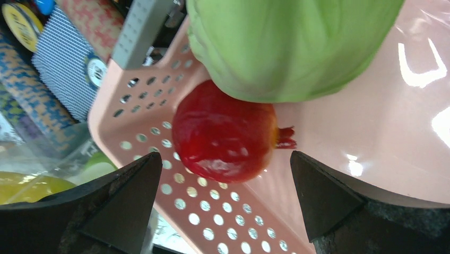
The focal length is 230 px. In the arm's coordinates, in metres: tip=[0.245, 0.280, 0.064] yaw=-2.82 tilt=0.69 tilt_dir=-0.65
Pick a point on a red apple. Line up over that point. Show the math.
Red apple: at (223, 137)
Spot straight below the gripper: (225, 157)
Gap right in the picture: about 0.003 m
Gap up in the picture: about 0.018 m
Picture right, in the arm's axes = (cos(yaw), sin(yaw)) = (cos(-2.82), sin(-2.82)) = (-0.949, -0.316)
Picture up, in the arm's axes = (-sin(yaw), cos(yaw)) = (0.316, -0.949)
Move = gap right * picture right + gap up * picture up = 0.003 * (-0.949, -0.316) + 0.018 * (0.316, -0.949) = (0.003, -0.018) m
Goal = tip + move = (0.245, 0.280) + (0.003, -0.018) = (0.248, 0.262) m
Distance to move = sqrt(0.003^2 + (-0.018)^2) = 0.018 m
Lined up to begin with (within 0.02 m)? 0.018 < 0.02, so yes
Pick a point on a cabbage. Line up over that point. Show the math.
Cabbage: at (286, 47)
Spot straight below the gripper: (225, 157)
Gap right in the picture: about 0.040 m
Gap up in the picture: about 0.067 m
Picture right, in the arm's axes = (cos(yaw), sin(yaw)) = (cos(-2.82), sin(-2.82)) = (-0.949, -0.316)
Picture up, in the arm's axes = (-sin(yaw), cos(yaw)) = (0.316, -0.949)
Move = gap right * picture right + gap up * picture up = 0.040 * (-0.949, -0.316) + 0.067 * (0.316, -0.949) = (-0.017, -0.076) m
Goal = tip + move = (0.245, 0.280) + (-0.017, -0.076) = (0.228, 0.204) m
Distance to move = sqrt((-0.017)^2 + (-0.076)^2) = 0.078 m
Lined up to begin with (within 0.02 m)? 0.078 >= 0.02, so no
